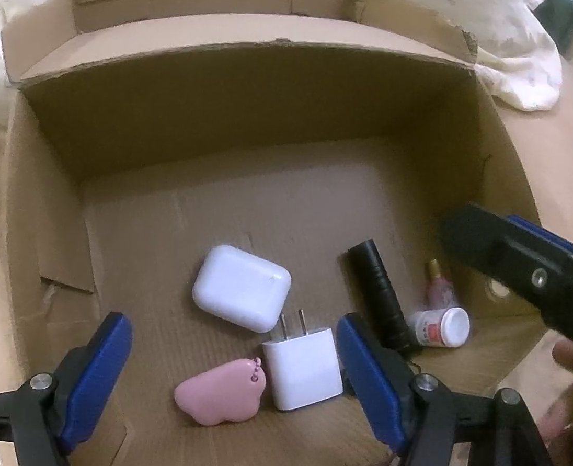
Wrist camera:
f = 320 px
What depth would a depth sensor at the camera report for the pink perfume bottle at (437, 286)? About 232 mm from the camera.
Give me the direct distance from point (260, 370) to the white charger at (303, 367). approx 25 mm
Is the small white-capped bottle at (442, 327) out past 300 mm from the camera? Reply YES or NO. NO.
How far does the black flashlight at (379, 297) lie from the point of view of this shot? About 210 mm.
which is deeper the white earbud case at (241, 287) or the pink pouch at (219, 396) I think the white earbud case.
How long would a straight line from the black flashlight at (379, 297) to the pink perfume bottle at (437, 286) be? Straight line: 61 mm.
